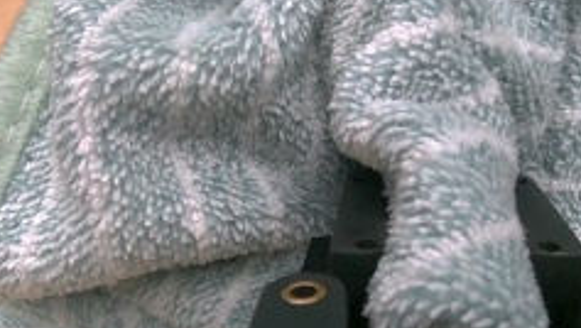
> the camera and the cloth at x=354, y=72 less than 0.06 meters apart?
no
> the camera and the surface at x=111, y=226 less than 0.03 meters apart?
no
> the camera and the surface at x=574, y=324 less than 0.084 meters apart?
yes
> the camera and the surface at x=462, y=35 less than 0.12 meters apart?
yes
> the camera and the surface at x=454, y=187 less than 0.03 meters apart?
no
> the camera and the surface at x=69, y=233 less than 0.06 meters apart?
no
